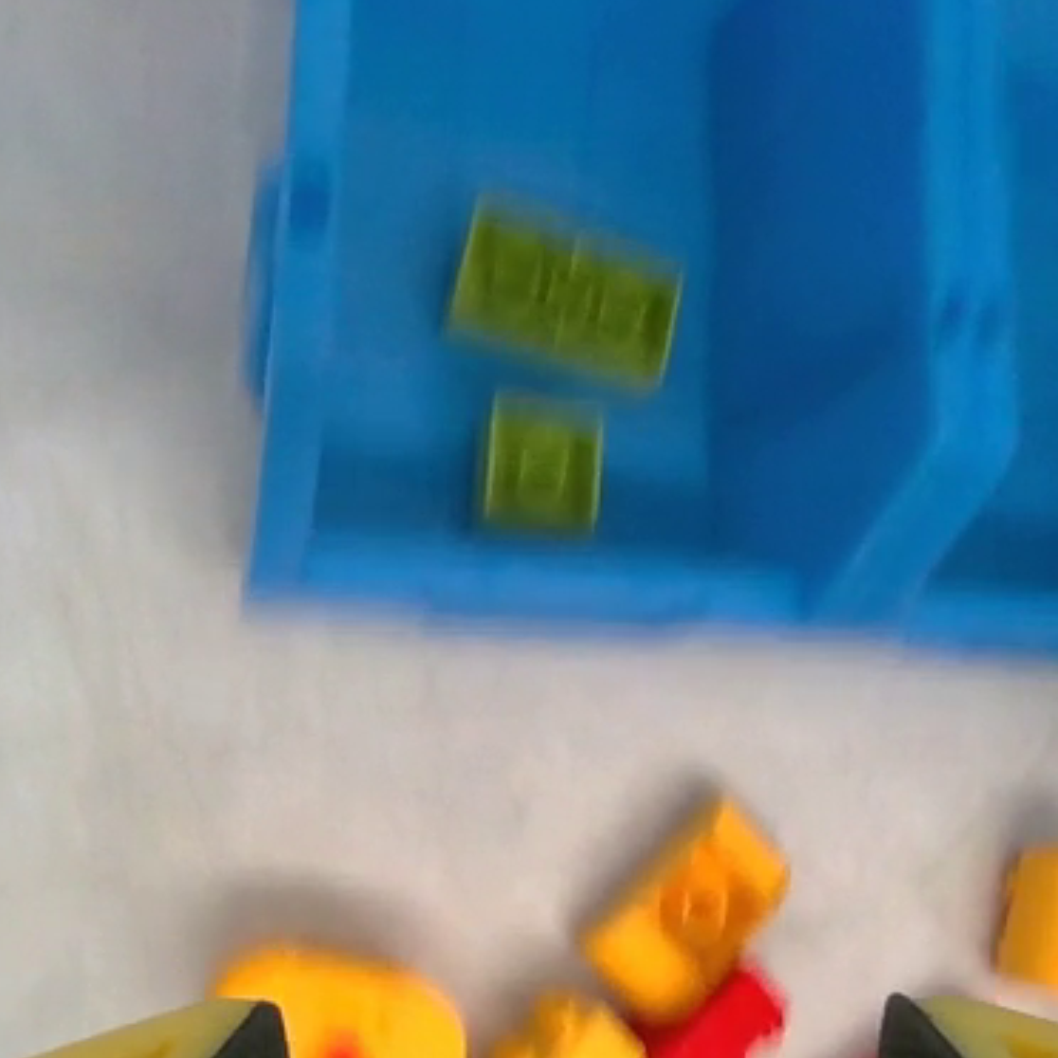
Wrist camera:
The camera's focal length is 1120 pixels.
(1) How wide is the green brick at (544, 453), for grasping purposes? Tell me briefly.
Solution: The green brick at (544, 453) is roughly 0.033 metres across.
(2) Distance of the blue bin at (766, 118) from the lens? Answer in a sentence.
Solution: The picture puts the blue bin at (766, 118) at a depth of 0.329 metres.
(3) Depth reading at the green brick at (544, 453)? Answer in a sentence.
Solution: Seen from the camera, the green brick at (544, 453) lies at a depth of 0.307 metres.
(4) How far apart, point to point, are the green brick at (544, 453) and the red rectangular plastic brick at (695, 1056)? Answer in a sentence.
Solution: The actual distance between the green brick at (544, 453) and the red rectangular plastic brick at (695, 1056) is close to 0.167 metres.
